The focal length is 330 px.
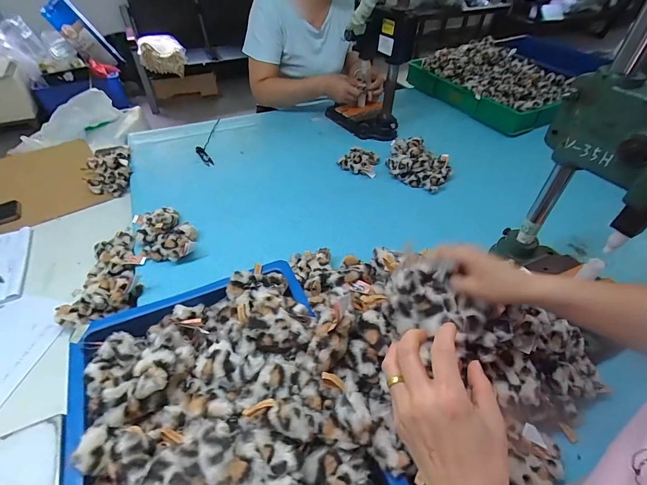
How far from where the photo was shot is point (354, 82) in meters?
1.030

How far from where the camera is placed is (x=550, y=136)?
0.548 m

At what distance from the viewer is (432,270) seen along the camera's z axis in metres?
0.425

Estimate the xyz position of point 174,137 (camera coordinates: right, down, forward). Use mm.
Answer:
(-455, -321, 1015)

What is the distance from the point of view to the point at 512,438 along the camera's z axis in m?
0.440

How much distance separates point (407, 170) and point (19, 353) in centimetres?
89.3

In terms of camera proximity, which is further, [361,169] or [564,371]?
[361,169]

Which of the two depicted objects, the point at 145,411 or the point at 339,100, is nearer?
the point at 145,411

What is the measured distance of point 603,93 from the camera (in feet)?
1.505

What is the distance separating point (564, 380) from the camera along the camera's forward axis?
1.534 feet

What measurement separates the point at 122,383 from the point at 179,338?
75mm

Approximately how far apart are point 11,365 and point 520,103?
1407 mm

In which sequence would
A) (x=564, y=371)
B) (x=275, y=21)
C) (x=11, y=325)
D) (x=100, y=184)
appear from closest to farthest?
(x=564, y=371) < (x=11, y=325) < (x=100, y=184) < (x=275, y=21)

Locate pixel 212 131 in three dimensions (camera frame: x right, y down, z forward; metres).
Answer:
(-0.352, -0.354, 1.059)

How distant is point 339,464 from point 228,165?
32.29 inches

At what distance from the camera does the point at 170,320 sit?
441mm

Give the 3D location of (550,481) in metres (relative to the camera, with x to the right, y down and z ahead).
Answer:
(0.283, 0.299, 0.416)

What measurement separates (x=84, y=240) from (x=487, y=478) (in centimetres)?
85.1

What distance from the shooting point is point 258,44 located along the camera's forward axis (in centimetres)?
105.9

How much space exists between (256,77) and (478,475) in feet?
4.195

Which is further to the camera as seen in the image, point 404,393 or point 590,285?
point 590,285

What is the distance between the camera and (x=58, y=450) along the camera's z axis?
14.80 inches

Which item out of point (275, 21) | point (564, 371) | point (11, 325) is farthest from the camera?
point (275, 21)
